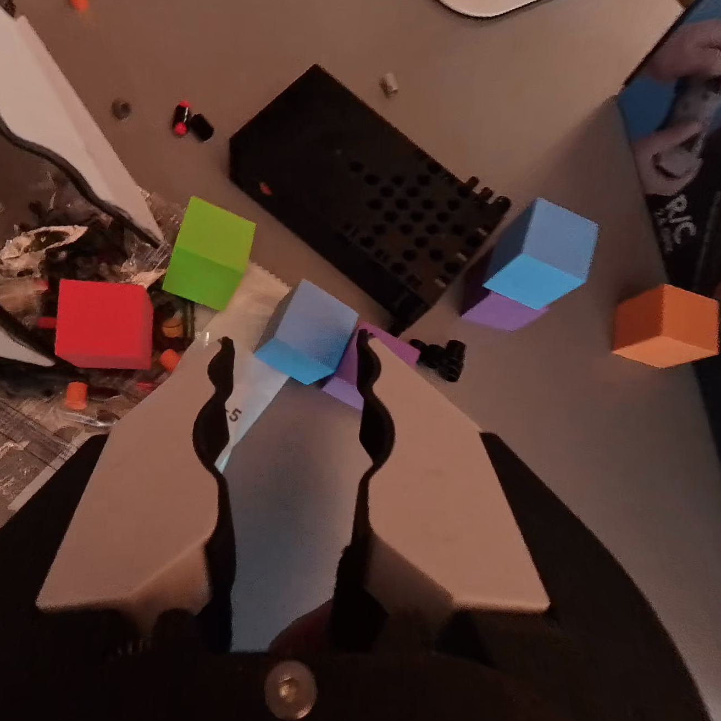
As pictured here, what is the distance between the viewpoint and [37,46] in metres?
0.104

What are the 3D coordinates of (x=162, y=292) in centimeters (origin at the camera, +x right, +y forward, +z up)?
(-8.0, 16.7, 2.7)

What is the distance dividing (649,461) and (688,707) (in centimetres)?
18.3

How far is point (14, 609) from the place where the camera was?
0.052 m

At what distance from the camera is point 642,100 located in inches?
10.31

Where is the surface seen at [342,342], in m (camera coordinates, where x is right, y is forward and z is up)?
(-0.008, 0.156, 0.006)

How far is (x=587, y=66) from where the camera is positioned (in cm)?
28.0

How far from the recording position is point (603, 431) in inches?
8.46

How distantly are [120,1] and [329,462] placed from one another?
238mm

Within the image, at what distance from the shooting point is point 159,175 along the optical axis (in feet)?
0.615

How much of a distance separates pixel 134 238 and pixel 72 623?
154mm

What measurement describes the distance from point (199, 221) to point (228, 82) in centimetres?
10.4

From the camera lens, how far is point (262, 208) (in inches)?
7.79

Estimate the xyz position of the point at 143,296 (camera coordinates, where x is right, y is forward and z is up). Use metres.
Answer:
(-0.071, 0.135, 0.021)

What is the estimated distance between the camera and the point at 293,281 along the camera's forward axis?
0.630 feet

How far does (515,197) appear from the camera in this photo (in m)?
0.239

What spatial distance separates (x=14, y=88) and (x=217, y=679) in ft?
0.451
